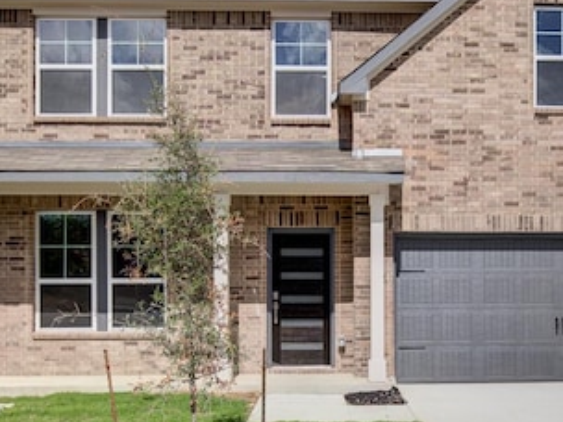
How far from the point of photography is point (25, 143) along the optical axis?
11910 mm

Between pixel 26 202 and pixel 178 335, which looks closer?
pixel 178 335

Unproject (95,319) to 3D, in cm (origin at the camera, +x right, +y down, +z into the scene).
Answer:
(-294, 172, 1162)

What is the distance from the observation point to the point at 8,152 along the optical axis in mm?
11480

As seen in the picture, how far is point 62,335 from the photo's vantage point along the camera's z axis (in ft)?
37.6

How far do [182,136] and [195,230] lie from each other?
2.59ft

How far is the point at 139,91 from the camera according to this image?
11.9 m

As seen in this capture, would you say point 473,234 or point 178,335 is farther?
point 473,234

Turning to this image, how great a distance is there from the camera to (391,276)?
1066 centimetres

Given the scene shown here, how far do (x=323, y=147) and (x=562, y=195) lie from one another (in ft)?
12.5

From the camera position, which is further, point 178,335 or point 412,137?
point 412,137

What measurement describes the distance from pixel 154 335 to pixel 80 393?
4836 millimetres

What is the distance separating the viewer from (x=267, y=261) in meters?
11.3

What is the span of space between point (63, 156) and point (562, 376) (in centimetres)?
837

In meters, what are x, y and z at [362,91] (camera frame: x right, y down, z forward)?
(1.20, -1.77, 10.44)

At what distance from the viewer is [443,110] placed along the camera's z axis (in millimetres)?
10559

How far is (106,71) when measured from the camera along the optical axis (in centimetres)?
1195

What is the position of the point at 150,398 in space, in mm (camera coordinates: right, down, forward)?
(-1762, 2562, 9889)

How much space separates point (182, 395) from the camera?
32.9 feet

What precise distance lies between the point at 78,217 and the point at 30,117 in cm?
186

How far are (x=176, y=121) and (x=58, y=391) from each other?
6035mm
